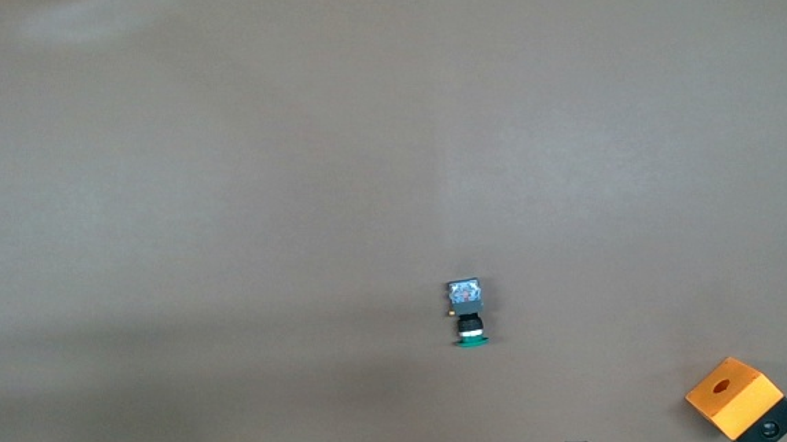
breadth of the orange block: 2.8 inches
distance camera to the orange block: 21.8 inches
